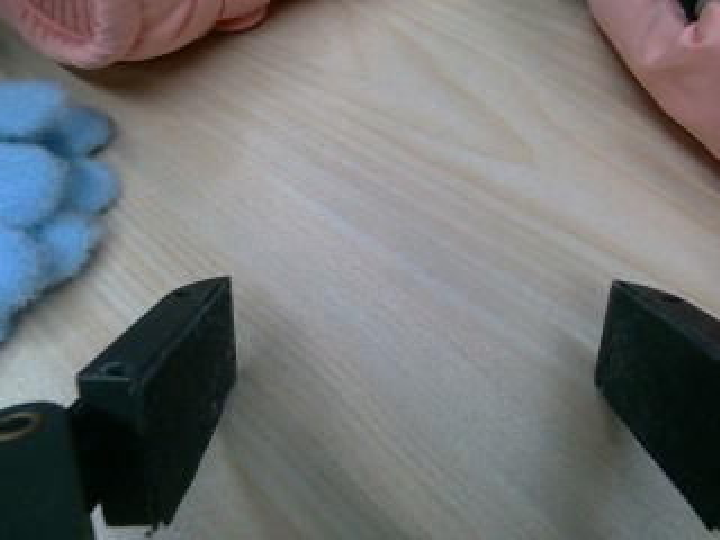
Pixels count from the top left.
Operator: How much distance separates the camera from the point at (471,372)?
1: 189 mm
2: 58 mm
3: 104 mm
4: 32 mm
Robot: 3
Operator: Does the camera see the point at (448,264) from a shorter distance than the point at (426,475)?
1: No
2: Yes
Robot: 1
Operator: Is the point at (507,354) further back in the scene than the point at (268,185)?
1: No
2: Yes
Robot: 1
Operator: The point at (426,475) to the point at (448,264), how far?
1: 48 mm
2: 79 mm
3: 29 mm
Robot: 1
